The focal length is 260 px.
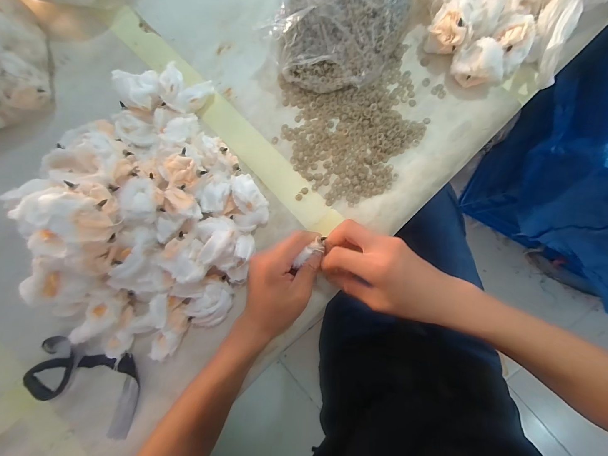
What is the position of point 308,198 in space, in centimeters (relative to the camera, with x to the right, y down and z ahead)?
(0.6, -3.9, 34.6)

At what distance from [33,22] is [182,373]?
51.1cm

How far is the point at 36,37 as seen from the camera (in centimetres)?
36.0

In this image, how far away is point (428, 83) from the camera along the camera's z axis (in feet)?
1.12

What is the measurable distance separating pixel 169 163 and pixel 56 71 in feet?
0.91

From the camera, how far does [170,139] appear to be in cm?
31.6

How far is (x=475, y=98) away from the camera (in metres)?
0.34

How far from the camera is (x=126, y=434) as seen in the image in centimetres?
33.2

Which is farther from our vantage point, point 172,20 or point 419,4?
point 172,20

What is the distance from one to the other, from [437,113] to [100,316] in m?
0.48

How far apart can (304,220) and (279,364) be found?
871 millimetres

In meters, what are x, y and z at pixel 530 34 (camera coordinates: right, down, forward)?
(0.261, -0.222, 0.302)

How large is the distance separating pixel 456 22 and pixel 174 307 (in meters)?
0.48

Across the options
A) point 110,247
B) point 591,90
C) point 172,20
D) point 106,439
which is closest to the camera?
point 110,247

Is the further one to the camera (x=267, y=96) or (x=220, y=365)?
(x=267, y=96)

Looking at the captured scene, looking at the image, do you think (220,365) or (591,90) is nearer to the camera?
(220,365)

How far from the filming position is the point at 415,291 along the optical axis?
0.812 feet

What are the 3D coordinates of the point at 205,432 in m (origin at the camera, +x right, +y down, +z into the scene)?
(-0.114, 0.236, 0.303)

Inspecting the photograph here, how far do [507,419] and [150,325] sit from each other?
1.628 feet

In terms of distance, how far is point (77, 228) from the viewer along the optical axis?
0.23 meters

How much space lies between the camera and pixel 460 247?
1.620ft

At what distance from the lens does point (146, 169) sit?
1.048ft

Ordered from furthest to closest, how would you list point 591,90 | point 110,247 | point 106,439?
1. point 591,90
2. point 106,439
3. point 110,247
